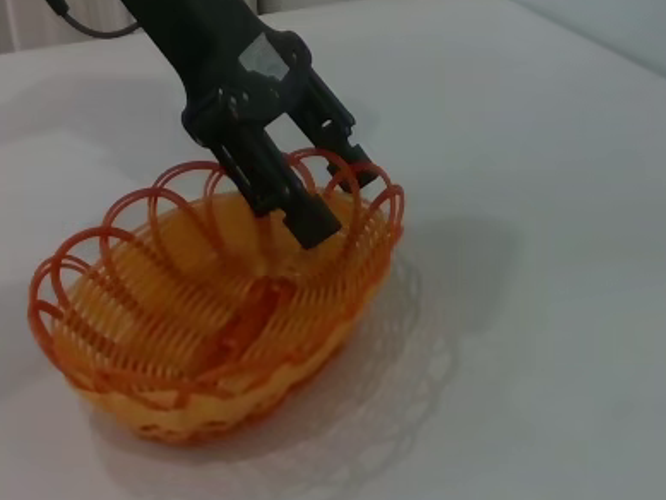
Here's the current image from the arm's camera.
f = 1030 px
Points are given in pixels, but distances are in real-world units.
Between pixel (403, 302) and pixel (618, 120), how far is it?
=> 25.7 cm
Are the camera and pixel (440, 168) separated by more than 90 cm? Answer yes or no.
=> no
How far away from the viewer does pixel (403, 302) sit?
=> 50.4 cm
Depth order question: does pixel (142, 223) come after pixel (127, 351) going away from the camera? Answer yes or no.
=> yes
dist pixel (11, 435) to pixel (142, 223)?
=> 16.4 cm
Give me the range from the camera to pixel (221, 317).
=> 47.6 cm
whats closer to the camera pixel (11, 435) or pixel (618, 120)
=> pixel (11, 435)
